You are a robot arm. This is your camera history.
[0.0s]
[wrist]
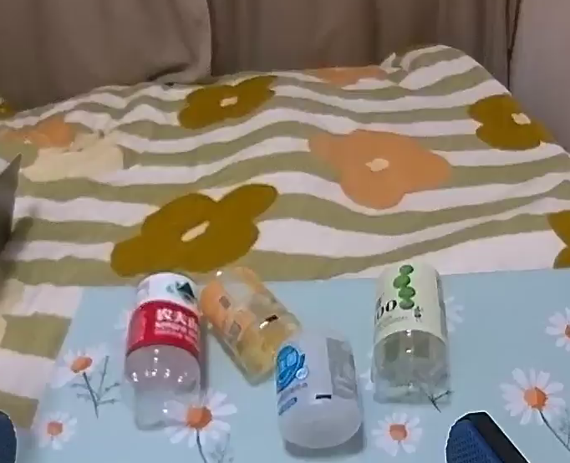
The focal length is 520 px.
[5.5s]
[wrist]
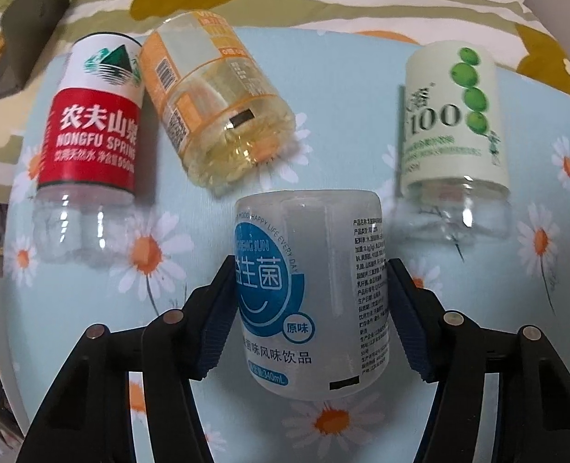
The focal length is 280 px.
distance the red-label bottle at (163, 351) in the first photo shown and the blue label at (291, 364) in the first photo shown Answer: 4.0 in
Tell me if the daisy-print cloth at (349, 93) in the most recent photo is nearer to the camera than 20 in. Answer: yes
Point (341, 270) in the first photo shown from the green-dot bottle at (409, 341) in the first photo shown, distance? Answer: 15.5 in
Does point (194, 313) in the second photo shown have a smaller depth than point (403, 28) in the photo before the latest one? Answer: yes
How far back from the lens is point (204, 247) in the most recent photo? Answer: 6.3 in
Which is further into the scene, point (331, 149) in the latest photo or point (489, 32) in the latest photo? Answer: point (489, 32) in the latest photo
